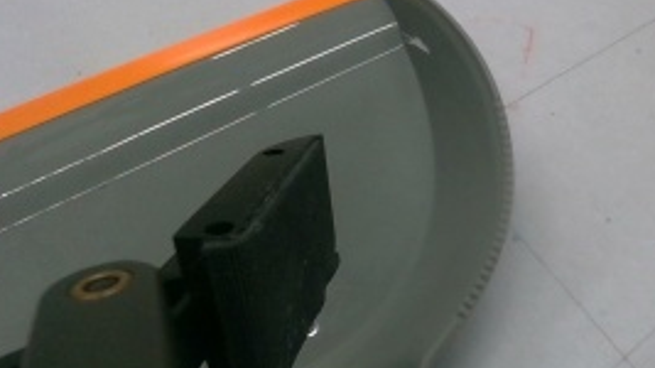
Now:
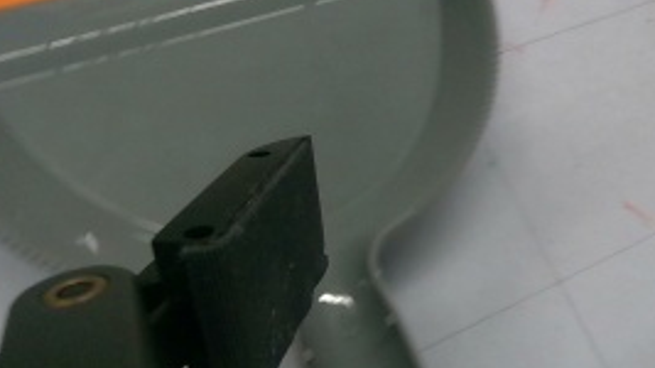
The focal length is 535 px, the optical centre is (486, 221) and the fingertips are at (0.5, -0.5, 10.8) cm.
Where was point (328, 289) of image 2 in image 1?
out of view
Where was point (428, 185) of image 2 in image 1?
[461, 285]
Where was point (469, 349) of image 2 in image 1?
out of view
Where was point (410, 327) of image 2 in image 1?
out of view
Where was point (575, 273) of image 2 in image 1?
[639, 343]
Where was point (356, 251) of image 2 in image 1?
out of view
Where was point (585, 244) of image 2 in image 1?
[640, 306]
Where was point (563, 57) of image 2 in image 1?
[562, 106]
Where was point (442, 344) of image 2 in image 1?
out of view
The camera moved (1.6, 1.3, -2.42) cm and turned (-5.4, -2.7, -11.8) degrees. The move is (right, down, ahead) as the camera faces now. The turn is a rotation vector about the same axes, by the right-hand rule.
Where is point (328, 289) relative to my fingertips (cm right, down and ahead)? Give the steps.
In image 1: out of view, so can't triangulate
Depth by eye ≈ 17.2 cm
Right of the camera = (x - centre x) * depth / focal length = (328 - 486) * 17.2 / 535 = -5.1 cm
Down from the camera = (y - centre y) * depth / focal length = (289 - 221) * 17.2 / 535 = 2.2 cm
From the fingertips = (right, down, depth) - fingertips = (-5.1, 2.2, 17.2) - (0.5, -0.5, 10.8) = (-5.6, 2.7, 6.4) cm
If I closed now, would that point be between the fingertips? no
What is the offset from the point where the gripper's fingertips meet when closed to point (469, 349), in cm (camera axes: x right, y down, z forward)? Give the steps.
In image 1: out of view, so can't triangulate
Depth by eye ≈ 17.3 cm
Right of the camera = (x - centre x) * depth / focal length = (469 - 486) * 17.3 / 535 = -0.5 cm
Down from the camera = (y - centre y) * depth / focal length = (349 - 221) * 17.3 / 535 = 4.1 cm
From the fingertips = (right, down, depth) - fingertips = (-0.5, 4.1, 17.3) - (0.5, -0.5, 10.8) = (-1.0, 4.6, 6.5) cm
If I closed now, would that point be between the fingertips? no
